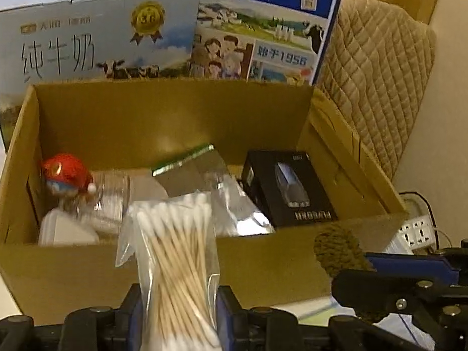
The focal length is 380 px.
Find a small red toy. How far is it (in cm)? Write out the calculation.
Location: (68, 179)
Endpoints: (61, 153), (74, 196)
Size in the image = sqrt((74 - 61)**2 + (196 - 153)**2) = 45 px
Real size ~ 4.5 cm
Depth = focal length * real size / size in the image = 380 * 4.5 / 45 = 38.0 cm
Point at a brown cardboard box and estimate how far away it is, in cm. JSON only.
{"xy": [130, 124], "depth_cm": 41.7}
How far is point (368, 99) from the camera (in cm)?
73.5
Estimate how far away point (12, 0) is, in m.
0.35
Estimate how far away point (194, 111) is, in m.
0.42
